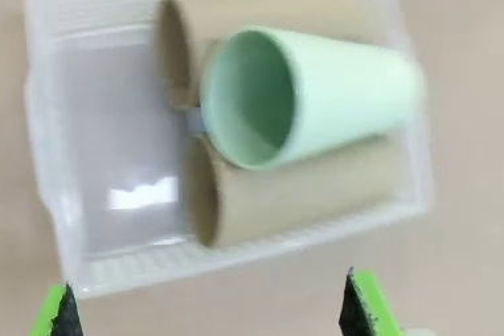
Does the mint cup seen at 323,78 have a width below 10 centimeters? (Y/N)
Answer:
Y
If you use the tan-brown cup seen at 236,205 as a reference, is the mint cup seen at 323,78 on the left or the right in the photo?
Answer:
right
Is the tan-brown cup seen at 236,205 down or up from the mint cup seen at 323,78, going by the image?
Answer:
down
